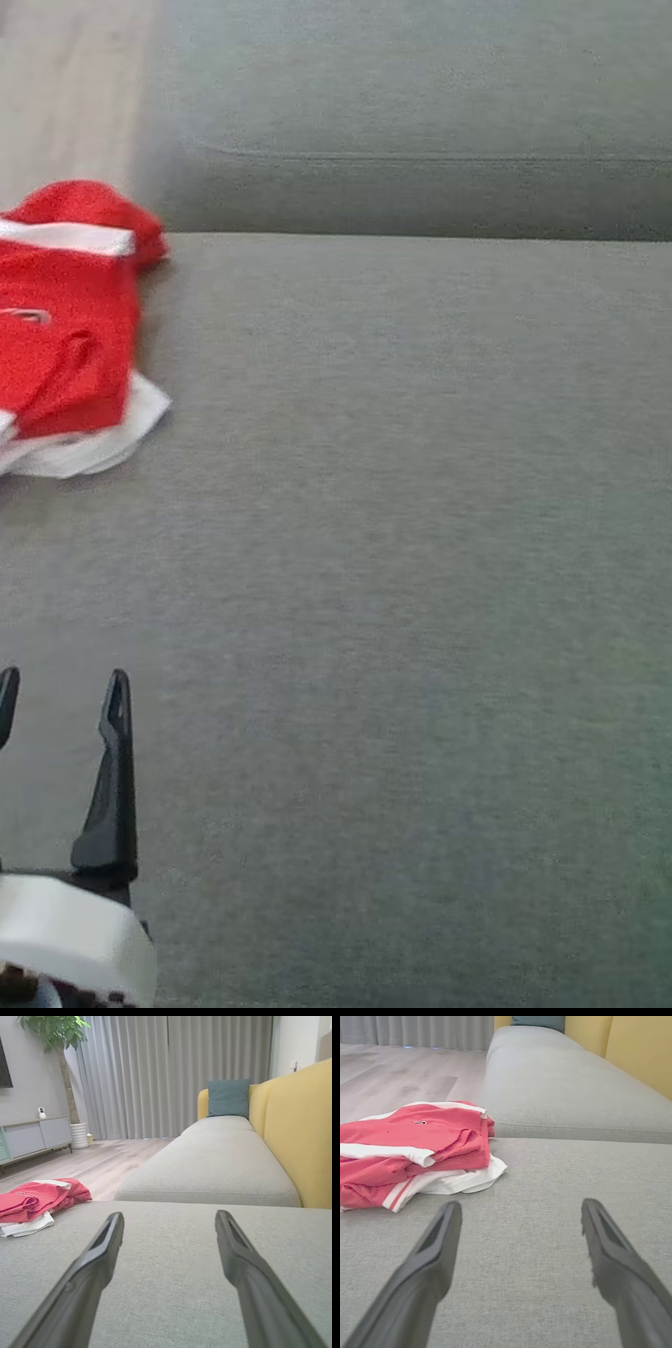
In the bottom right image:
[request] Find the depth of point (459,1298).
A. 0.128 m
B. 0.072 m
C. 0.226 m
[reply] C
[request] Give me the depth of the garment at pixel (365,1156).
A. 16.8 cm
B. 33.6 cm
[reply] B
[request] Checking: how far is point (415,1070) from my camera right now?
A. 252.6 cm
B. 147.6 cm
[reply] A
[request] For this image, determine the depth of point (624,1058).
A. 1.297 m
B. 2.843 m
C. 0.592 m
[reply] A
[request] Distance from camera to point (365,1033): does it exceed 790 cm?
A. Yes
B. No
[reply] B
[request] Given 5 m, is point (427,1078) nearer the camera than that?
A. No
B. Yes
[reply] B
